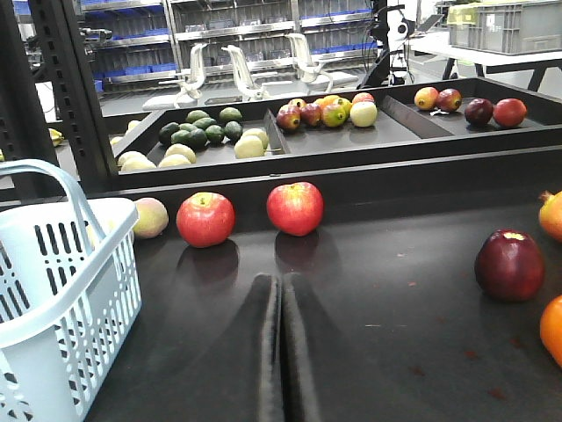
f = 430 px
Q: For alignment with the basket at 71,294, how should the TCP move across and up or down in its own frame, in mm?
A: 178 left / 144 down
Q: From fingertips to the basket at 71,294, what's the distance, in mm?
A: 322
